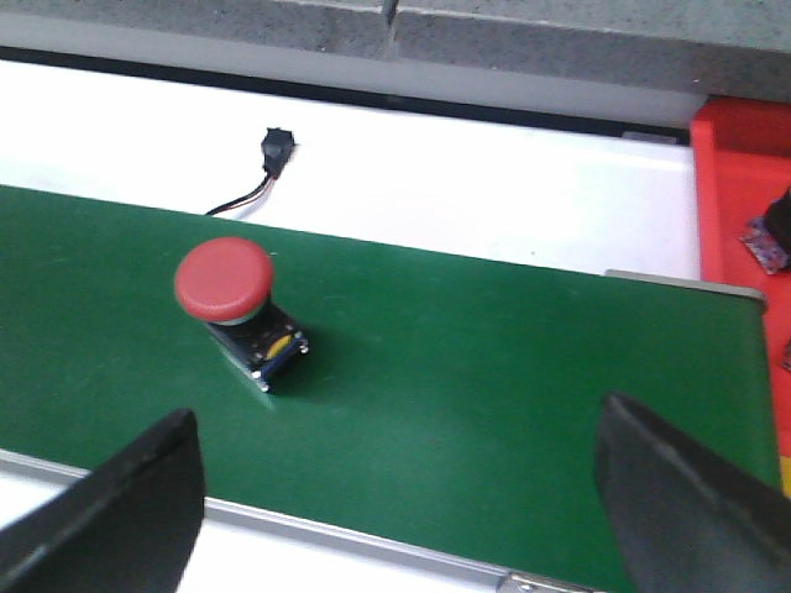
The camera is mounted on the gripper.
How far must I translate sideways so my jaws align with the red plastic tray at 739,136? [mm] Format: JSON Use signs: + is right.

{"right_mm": 236}

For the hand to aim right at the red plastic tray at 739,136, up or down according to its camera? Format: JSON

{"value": "up"}

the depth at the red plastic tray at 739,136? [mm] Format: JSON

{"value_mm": 427}

